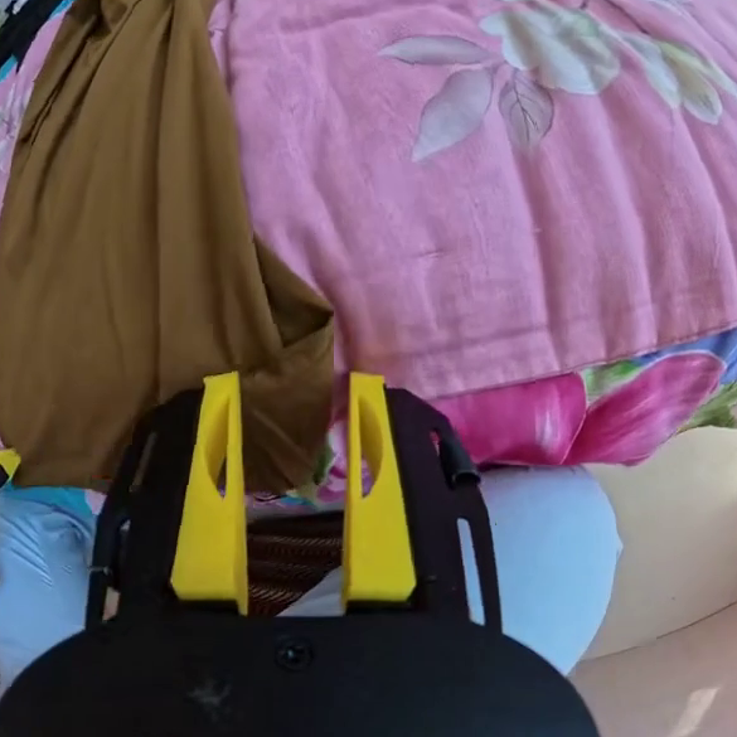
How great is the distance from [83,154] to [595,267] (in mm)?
267

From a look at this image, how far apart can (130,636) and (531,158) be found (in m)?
0.190

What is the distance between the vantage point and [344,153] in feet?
0.451

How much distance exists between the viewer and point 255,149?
0.144 m

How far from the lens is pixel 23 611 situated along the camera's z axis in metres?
0.214

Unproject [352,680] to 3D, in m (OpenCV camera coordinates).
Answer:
(0.000, 0.045, 0.040)

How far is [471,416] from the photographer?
151 millimetres

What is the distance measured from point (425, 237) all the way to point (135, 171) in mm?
149

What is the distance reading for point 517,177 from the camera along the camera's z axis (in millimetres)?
130

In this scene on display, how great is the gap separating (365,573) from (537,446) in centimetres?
11.8

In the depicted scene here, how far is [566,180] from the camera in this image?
4.97 inches

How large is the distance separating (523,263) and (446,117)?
0.070m

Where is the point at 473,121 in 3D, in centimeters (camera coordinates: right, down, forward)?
(4.9, -10.3, 13.0)

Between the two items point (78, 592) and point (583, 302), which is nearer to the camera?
point (583, 302)

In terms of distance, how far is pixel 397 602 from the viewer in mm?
59

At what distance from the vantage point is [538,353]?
0.456ft

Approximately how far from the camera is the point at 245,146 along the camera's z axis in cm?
14.5

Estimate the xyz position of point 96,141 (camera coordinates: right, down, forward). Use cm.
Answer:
(-14.9, -13.6, 14.0)

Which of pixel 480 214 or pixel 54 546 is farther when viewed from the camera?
pixel 54 546

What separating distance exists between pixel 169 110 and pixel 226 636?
8.23 inches

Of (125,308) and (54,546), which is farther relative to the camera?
(54,546)
